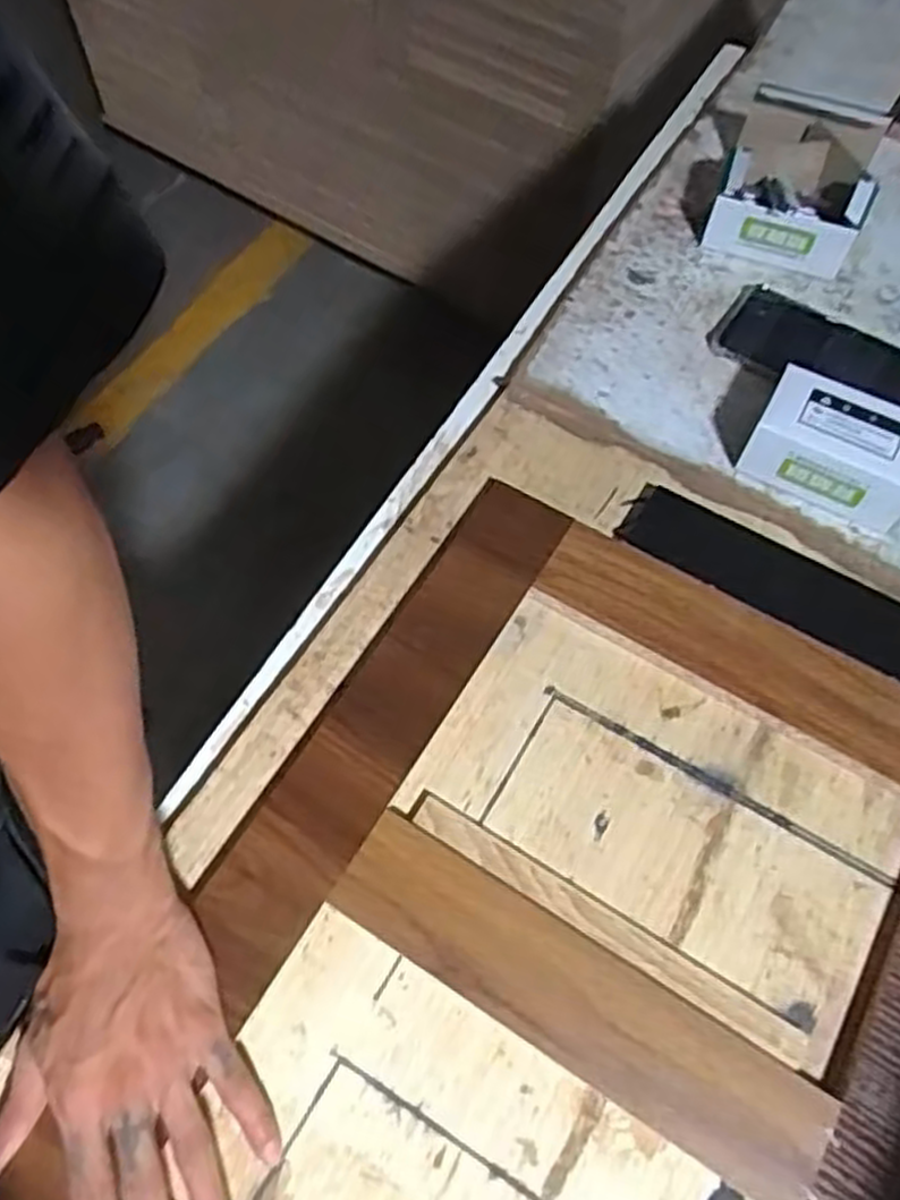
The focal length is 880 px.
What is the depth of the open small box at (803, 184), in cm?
71.3
